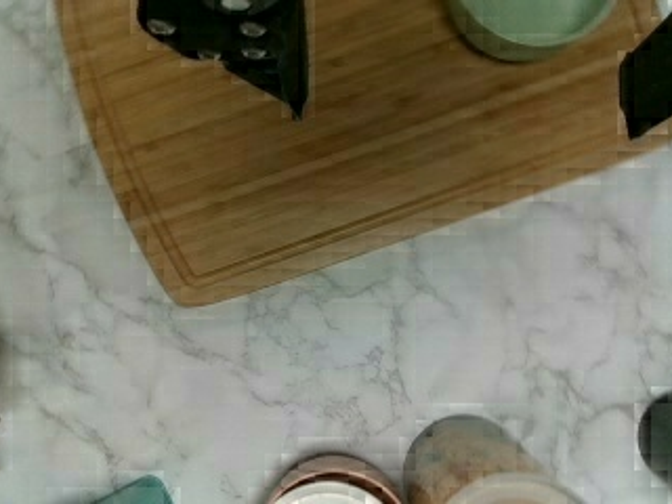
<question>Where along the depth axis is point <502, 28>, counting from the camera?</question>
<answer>Its depth is about 447 mm.</answer>
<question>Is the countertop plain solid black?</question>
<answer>No, it's pale with grey marbling.</answer>
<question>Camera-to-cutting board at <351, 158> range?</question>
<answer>It's about 483 mm away.</answer>
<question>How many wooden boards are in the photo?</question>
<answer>There is one wooden board.</answer>
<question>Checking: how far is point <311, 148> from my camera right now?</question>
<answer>Looks like 482 mm.</answer>
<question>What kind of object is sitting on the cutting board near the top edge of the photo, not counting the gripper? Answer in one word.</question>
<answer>Bowl</answer>
